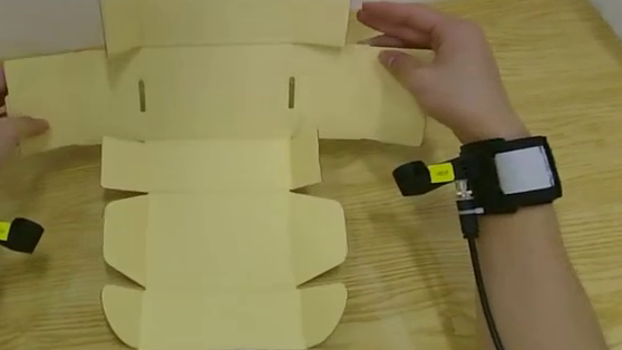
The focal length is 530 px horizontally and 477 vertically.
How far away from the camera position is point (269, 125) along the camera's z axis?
522mm

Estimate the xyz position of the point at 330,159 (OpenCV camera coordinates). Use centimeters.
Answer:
(1.9, -1.8, 55.7)

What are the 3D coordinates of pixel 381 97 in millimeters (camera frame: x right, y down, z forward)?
(62, -78, 498)

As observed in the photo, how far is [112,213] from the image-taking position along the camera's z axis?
44.5cm

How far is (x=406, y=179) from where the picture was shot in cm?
45.7

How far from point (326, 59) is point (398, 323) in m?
0.27

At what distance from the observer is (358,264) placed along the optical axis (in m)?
0.50

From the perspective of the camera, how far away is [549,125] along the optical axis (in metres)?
0.61

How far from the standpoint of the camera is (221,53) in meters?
0.49

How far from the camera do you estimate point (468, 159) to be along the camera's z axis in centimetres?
42.9

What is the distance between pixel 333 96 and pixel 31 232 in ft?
1.01

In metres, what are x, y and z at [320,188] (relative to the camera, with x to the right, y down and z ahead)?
(0.008, 0.015, 0.521)

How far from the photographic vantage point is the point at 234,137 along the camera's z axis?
523 mm

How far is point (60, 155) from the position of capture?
0.52 metres

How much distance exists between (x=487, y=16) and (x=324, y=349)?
0.48 m

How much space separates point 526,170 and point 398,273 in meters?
0.16
